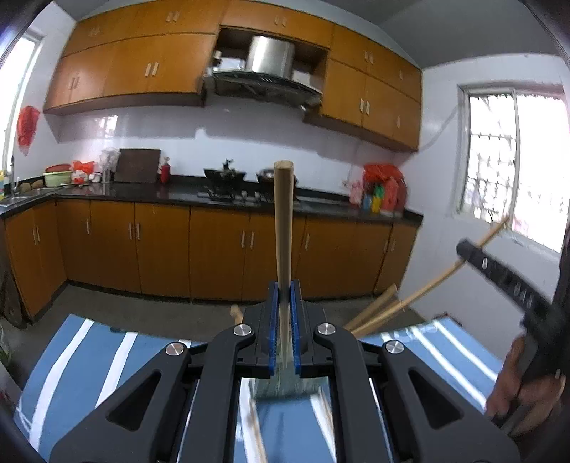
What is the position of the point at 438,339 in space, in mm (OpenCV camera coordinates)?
(497, 350, 515)

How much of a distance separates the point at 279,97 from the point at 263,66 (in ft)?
0.999

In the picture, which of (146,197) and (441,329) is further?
(146,197)

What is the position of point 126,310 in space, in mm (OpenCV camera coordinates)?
(-1098, 552, 1167)

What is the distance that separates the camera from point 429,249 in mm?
1705

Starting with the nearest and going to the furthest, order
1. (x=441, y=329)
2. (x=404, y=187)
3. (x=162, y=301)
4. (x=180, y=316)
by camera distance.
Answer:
(x=441, y=329) < (x=180, y=316) < (x=162, y=301) < (x=404, y=187)

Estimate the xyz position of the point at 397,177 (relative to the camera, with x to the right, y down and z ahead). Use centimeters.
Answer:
(113.3, -53.9, 195.1)

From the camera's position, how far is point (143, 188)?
136.0cm

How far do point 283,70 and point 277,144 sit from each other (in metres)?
0.669

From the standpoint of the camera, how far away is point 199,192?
59.04 inches

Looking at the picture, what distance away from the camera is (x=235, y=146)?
1755 millimetres

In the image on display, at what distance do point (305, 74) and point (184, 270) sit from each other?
1.980 meters

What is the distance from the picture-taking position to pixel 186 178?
5.593 feet

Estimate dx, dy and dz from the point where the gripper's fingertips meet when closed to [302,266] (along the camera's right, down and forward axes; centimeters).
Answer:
(13.3, 22.1, 147.1)

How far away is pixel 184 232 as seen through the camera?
51.00 inches

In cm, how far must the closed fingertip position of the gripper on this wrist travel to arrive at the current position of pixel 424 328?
71.2

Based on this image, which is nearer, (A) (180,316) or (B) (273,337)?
(B) (273,337)

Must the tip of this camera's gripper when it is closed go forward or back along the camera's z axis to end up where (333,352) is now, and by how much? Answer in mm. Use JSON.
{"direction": "back", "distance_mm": 65}

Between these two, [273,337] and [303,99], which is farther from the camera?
[303,99]

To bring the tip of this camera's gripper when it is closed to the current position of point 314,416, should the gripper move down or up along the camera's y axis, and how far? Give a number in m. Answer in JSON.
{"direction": "down", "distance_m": 0.299}

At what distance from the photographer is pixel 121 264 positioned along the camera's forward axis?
1223 millimetres

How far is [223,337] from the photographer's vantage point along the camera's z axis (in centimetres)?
7.2

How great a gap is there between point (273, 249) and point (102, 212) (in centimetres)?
122.3

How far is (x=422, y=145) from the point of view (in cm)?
177.1

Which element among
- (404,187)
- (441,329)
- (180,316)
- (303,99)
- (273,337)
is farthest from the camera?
(404,187)

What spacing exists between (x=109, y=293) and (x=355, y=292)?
6.784ft

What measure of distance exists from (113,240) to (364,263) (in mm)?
1930
